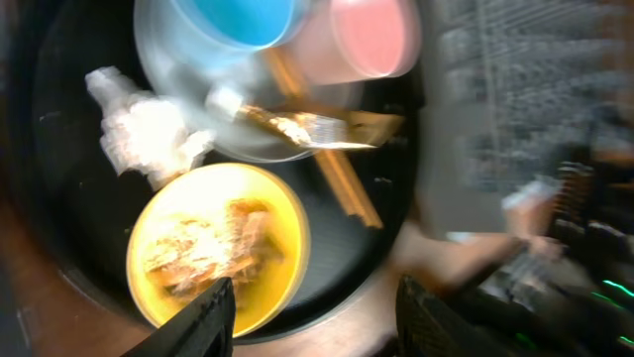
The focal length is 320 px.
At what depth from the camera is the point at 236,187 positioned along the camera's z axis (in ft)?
0.81

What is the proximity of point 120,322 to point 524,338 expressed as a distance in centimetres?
40.4

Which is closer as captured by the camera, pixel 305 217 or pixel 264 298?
pixel 264 298

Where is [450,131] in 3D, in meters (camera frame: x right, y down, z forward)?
(0.149, -0.054, 0.362)

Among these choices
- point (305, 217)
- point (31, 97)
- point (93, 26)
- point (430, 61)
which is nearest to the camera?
point (31, 97)

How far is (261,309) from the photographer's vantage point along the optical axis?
24.5 centimetres

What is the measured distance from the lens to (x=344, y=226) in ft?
1.12

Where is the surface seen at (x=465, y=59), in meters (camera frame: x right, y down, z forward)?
(0.156, -0.126, 0.339)

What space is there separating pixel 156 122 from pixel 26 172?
8.1cm

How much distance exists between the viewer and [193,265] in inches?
9.83

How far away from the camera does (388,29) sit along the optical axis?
26.6 cm

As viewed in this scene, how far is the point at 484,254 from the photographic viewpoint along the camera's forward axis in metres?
0.51

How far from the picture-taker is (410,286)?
8.4 centimetres

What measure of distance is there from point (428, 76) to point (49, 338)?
40.5 cm

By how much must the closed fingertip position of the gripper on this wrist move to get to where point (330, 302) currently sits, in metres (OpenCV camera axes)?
(0.013, 0.090, 0.225)

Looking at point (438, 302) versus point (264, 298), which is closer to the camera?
point (438, 302)

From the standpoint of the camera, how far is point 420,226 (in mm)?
419

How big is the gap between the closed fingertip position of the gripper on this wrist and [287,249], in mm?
166

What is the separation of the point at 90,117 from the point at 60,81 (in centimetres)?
2.7

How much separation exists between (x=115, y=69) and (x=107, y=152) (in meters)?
0.06

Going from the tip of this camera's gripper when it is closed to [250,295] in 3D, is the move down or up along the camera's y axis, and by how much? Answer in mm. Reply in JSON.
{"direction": "down", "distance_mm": 58}

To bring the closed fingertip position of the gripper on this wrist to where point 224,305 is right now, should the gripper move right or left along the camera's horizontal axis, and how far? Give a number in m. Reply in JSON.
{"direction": "left", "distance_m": 0.024}

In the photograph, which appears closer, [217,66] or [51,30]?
[51,30]

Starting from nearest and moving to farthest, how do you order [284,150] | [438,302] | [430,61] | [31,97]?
[438,302], [31,97], [284,150], [430,61]

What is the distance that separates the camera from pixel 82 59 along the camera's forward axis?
0.701ft

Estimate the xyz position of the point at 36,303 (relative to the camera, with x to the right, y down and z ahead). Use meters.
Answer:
(-0.179, 0.079, 0.202)

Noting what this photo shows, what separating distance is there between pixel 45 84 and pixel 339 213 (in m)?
0.26
